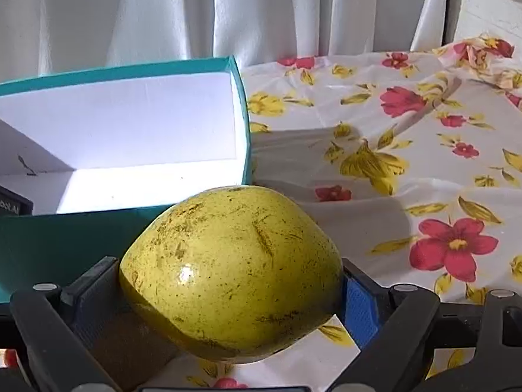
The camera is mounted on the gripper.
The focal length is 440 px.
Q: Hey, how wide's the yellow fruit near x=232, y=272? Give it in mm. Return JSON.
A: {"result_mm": 49}
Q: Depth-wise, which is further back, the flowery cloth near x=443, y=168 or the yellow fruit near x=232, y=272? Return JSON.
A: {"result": "flowery cloth"}
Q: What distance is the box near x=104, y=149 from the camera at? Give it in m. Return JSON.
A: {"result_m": 0.435}
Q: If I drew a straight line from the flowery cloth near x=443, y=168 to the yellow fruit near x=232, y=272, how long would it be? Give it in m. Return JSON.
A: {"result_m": 0.370}
